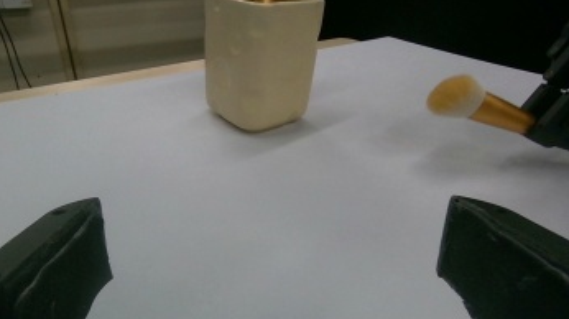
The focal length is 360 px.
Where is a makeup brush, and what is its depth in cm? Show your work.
Location: (457, 99)
Endpoints: (432, 90), (527, 112)
Size in the image = sqrt((527 - 432)^2 + (112 - 90)^2) = 98 px
Physical size ≈ 7.3 cm
Distance = focal length * physical size / size in the image = 360 * 7.3 / 98 = 26.8 cm
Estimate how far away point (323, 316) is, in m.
0.172
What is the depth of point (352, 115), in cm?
36.9
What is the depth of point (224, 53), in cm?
29.8
